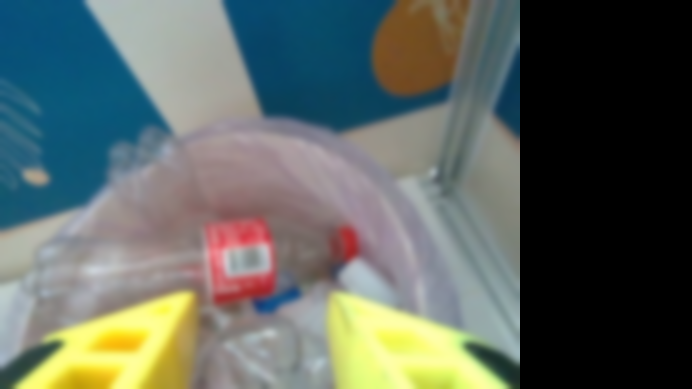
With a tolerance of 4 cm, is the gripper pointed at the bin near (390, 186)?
no

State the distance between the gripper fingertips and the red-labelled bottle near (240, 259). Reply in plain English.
Straight-line range from the fingertips to the red-labelled bottle near (240, 259): 12.9 cm.

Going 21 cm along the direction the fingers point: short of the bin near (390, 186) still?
no

